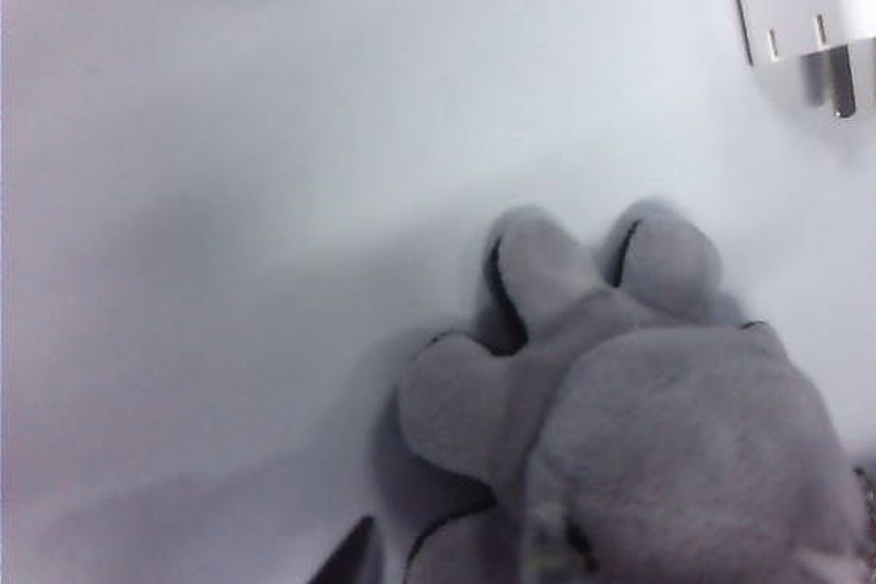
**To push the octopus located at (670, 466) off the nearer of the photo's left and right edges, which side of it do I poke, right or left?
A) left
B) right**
A

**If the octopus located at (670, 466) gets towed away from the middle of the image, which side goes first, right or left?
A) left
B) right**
B

